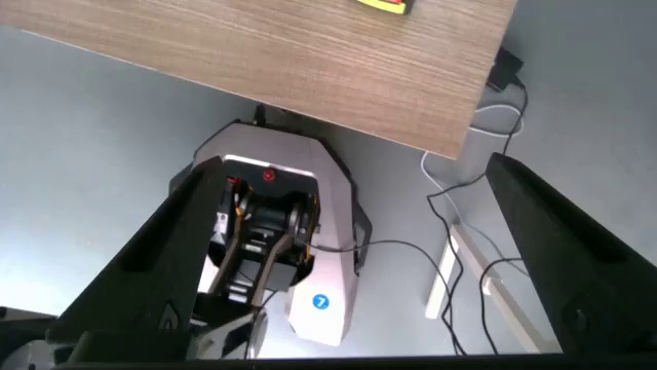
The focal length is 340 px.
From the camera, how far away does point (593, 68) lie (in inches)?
36.88

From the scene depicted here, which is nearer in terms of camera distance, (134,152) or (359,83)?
(359,83)

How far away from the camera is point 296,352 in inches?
49.54

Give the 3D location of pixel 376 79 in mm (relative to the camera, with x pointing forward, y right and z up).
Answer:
(334, 49, 103)

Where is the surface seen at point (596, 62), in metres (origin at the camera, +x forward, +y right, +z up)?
(0.933, 0.753, 0.338)

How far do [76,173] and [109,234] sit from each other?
0.818 ft

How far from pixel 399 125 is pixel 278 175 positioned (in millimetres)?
626

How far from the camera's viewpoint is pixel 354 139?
1.09 m

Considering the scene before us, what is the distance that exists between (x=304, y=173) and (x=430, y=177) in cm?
42.8

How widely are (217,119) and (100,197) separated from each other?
54.2 cm

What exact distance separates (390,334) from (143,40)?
116.7 cm

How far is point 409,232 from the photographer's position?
3.675ft

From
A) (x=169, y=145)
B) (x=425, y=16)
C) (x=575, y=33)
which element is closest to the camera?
(x=425, y=16)

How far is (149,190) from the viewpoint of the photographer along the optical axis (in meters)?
1.18

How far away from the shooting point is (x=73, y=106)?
116.1 cm

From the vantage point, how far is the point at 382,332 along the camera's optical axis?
3.932ft

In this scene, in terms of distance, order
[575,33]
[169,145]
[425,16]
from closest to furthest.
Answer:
[425,16], [575,33], [169,145]

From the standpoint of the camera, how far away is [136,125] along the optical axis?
1143mm

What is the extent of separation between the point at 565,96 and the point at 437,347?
0.91m

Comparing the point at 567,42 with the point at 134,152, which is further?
the point at 134,152

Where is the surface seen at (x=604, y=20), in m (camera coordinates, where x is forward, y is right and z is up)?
(0.908, 0.751, 0.443)

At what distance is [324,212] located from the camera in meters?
0.93

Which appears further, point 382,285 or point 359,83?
point 382,285
